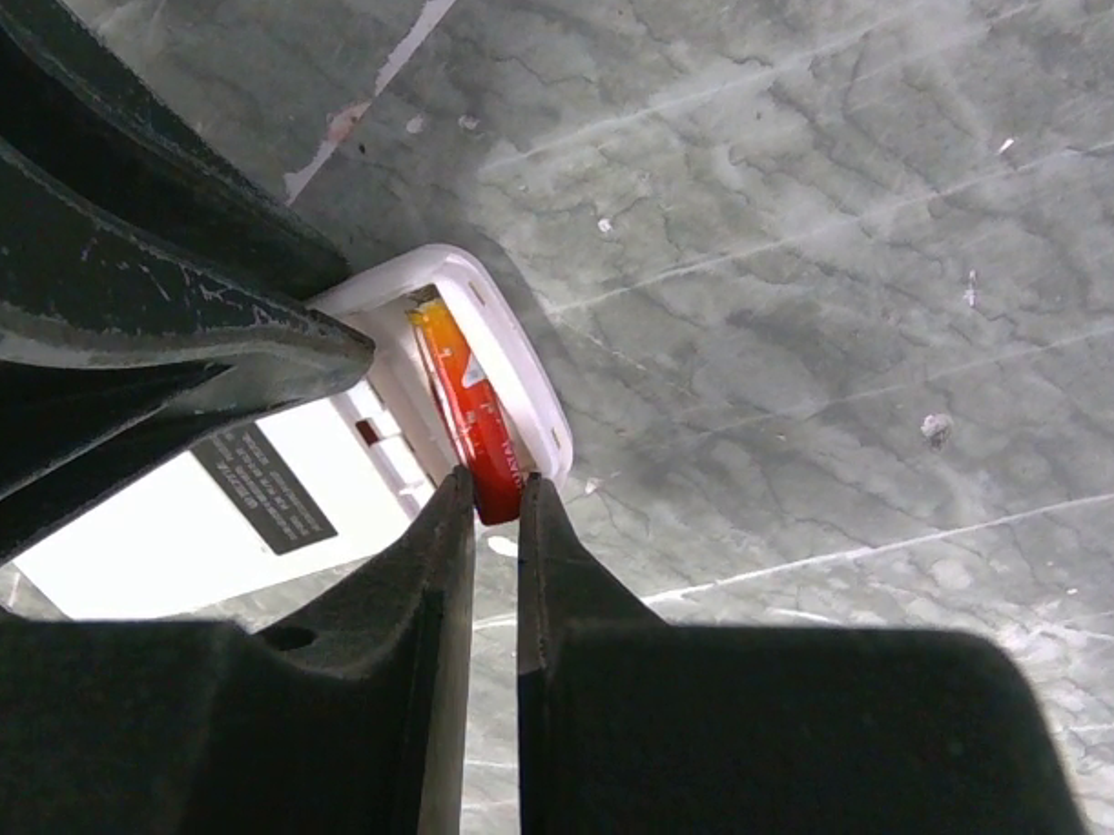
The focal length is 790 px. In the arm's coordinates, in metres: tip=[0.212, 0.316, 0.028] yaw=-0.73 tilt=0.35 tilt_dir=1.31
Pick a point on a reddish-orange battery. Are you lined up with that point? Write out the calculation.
Reddish-orange battery: pixel (462, 387)
Where the gripper would land: (520, 432)
Gap right in the image ≈ -0.008 m
Gap up in the image ≈ 0.020 m
Image right, in the arm's axes = (cos(yaw), sin(yaw)) = (cos(-0.73), sin(-0.73)) = (0.745, -0.667)
Image up, in the arm's axes = (-sin(yaw), cos(yaw)) = (0.667, 0.745)
Move = gap right × image right + gap up × image up = -0.008 × (0.745, -0.667) + 0.020 × (0.667, 0.745) = (0.007, 0.020) m
Goal = tip + move = (0.212, 0.316) + (0.007, 0.020) = (0.219, 0.336) m
Distance to move = √(0.007² + 0.020²) = 0.021 m
Lined up (within 0.02 m)? 0.021 ≥ 0.02, so no
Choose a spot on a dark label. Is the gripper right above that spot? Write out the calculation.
Dark label: pixel (236, 453)
Where the gripper would land: (520, 432)
Gap right in the image ≈ -0.056 m
Gap up in the image ≈ 0.000 m
Image right, in the arm's axes = (cos(yaw), sin(yaw)) = (cos(-0.73), sin(-0.73)) = (0.745, -0.667)
Image up, in the arm's axes = (-sin(yaw), cos(yaw)) = (0.667, 0.745)
Move = gap right × image right + gap up × image up = -0.056 × (0.745, -0.667) + 0.000 × (0.667, 0.745) = (-0.042, 0.037) m
Goal = tip + move = (0.212, 0.316) + (-0.042, 0.037) = (0.170, 0.353) m
Distance to move = √((-0.042)² + 0.037²) = 0.056 m
Lined up (within 0.02 m)? 0.056 ≥ 0.02, so no
